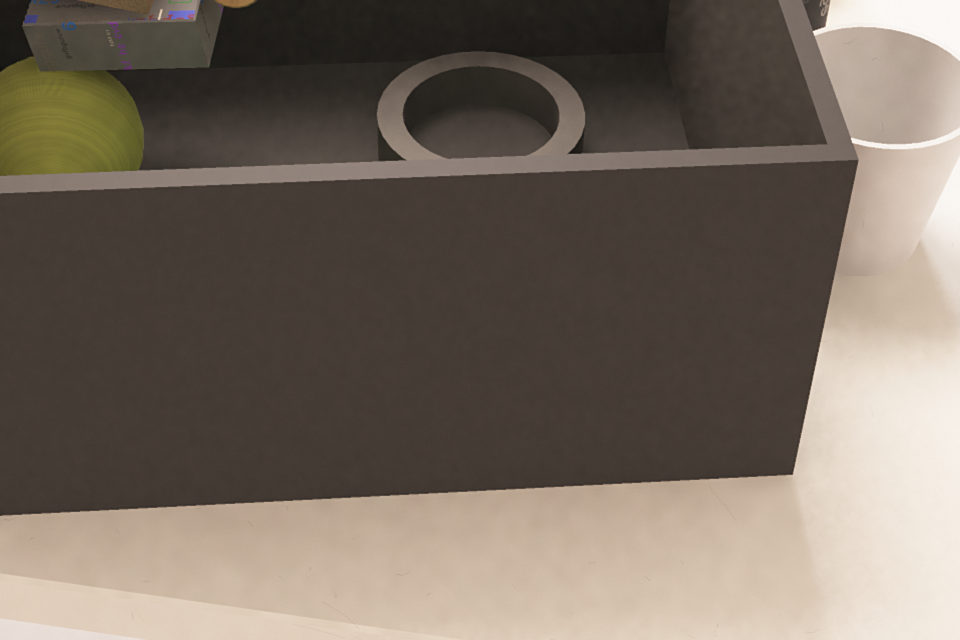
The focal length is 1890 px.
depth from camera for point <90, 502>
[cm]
76.3 cm
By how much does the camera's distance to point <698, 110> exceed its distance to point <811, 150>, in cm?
23.5 cm
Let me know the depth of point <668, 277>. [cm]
70.2 cm
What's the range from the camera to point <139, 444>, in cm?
74.1 cm
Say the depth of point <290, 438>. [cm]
74.6 cm
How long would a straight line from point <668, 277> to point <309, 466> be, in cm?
16.7 cm
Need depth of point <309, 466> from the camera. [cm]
75.9 cm
